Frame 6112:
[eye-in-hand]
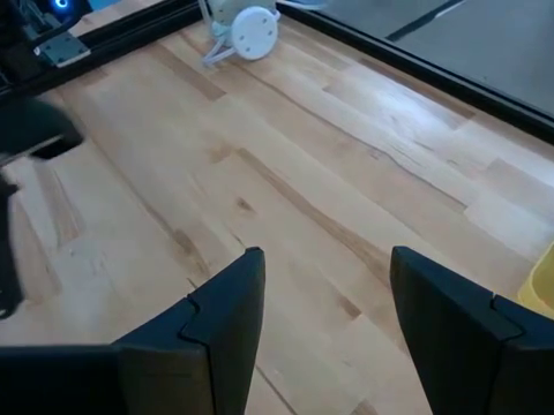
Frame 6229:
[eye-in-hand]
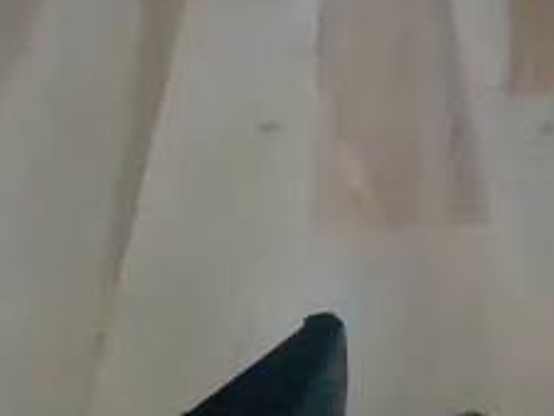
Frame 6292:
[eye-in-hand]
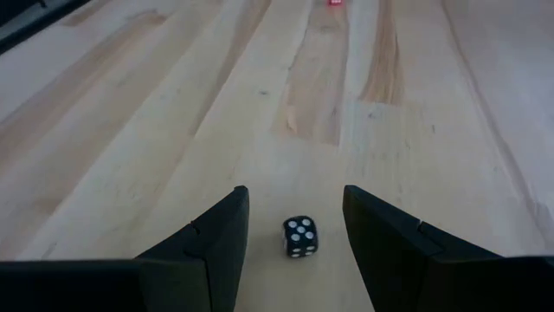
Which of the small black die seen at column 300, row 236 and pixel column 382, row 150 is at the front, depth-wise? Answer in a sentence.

Between the small black die seen at column 300, row 236 and pixel column 382, row 150, the one closer to the camera is the small black die seen at column 300, row 236.

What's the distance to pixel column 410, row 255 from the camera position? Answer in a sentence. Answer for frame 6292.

The distance between the lens and pixel column 410, row 255 is 0.063 m.

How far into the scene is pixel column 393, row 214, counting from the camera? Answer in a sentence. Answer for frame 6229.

Judging by eye, pixel column 393, row 214 is 0.195 m from the camera.

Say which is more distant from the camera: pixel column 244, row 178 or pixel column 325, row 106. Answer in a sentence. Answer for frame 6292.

Between pixel column 325, row 106 and pixel column 244, row 178, the one that lies farther from the camera is pixel column 325, row 106.

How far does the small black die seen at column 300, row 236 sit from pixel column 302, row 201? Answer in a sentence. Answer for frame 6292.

Measured in 3D, the distance from pixel column 302, row 201 to the small black die seen at column 300, row 236 is 0.027 m.

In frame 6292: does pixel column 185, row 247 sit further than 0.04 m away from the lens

yes

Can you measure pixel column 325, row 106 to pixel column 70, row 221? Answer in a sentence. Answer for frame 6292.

As the crow flies, pixel column 325, row 106 to pixel column 70, row 221 is 0.160 m.

